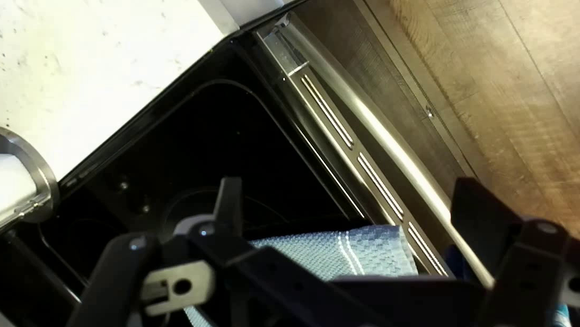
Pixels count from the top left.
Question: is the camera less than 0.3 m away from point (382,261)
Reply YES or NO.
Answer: NO.

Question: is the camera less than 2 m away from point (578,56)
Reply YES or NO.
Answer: YES.

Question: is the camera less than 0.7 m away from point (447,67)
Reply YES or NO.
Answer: NO.

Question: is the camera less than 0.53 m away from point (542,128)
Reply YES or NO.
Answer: NO.

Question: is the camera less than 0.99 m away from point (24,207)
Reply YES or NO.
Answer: YES.

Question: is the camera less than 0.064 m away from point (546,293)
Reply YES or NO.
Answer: NO.

